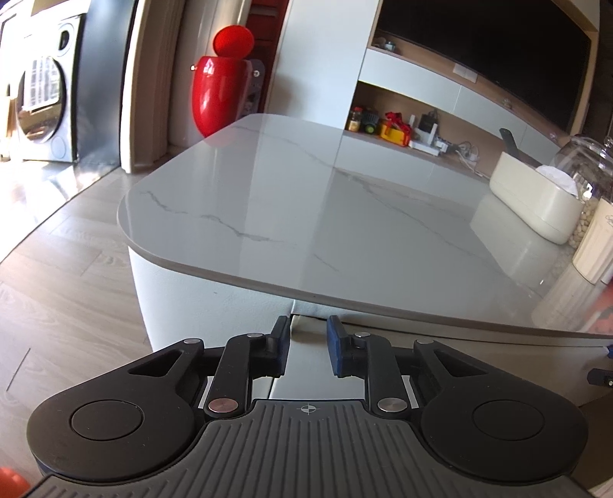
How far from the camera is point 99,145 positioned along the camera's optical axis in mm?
1102

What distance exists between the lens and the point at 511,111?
1.316m

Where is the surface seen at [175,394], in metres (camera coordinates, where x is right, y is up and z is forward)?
(-0.033, -0.036, 0.060)

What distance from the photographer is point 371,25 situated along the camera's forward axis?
1.120 meters

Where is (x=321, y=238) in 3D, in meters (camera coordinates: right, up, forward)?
(0.009, 0.009, 0.195)

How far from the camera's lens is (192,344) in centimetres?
8.7

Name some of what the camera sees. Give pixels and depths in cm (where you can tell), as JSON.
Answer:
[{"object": "pale wood-grain floor", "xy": [58, 291]}, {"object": "shiny red rounded bin", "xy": [220, 92], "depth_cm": 104.6}, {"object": "clear glass jar", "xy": [586, 165]}, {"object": "glossy white marble-look tabletop", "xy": [307, 199], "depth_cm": 23.9}, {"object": "cream oval tissue box", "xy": [536, 199], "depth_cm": 39.6}]

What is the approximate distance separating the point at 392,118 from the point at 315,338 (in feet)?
5.609

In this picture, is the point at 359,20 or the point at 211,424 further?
the point at 359,20

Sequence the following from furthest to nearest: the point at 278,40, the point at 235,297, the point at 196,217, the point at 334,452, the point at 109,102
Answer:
1. the point at 278,40
2. the point at 109,102
3. the point at 196,217
4. the point at 235,297
5. the point at 334,452

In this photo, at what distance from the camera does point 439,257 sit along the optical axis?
0.714 feet

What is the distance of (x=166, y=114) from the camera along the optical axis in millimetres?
1245

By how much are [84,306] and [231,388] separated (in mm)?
688

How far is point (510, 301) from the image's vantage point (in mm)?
188

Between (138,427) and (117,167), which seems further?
(117,167)

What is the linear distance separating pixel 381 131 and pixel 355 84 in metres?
0.388

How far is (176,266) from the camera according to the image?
0.153 meters

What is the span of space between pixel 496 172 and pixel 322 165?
44.7 centimetres
